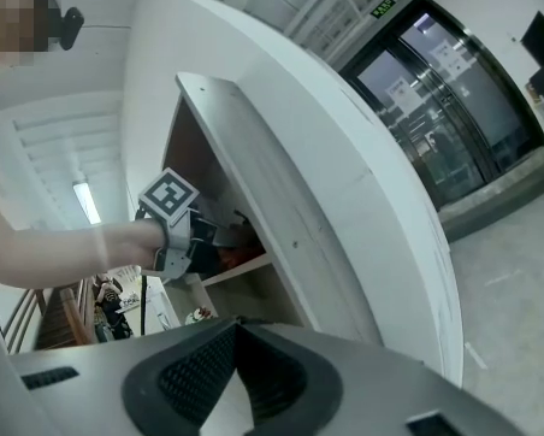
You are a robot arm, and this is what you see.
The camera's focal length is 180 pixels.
Prompt: Point (207, 183) or point (116, 102): which one is nearer the camera?
A. point (207, 183)
B. point (116, 102)
Response: A

Prompt: Point (314, 186) or point (261, 166): which one is nearer the camera?
A. point (314, 186)
B. point (261, 166)
Response: B

Prompt: Point (204, 63) or point (367, 169): which one is nearer the camera?
A. point (204, 63)
B. point (367, 169)
Response: B

